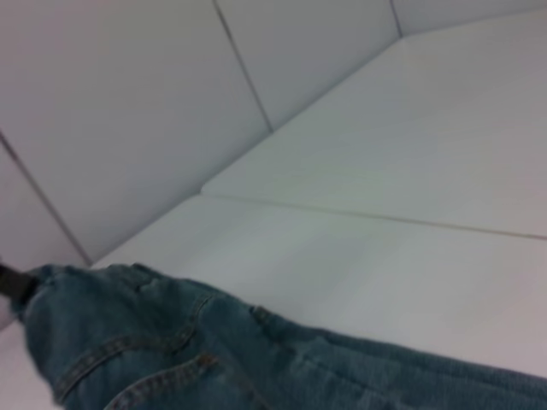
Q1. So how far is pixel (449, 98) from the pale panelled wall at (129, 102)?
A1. 441 mm

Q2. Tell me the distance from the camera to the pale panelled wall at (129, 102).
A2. 731 mm

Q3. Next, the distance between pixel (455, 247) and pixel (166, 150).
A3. 487 mm

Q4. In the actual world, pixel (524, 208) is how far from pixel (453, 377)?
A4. 185 mm

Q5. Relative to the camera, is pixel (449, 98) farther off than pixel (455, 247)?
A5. yes

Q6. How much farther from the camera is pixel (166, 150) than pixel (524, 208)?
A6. 346 mm

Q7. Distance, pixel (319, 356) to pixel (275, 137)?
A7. 564 mm

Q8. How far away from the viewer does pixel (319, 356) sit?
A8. 369 mm

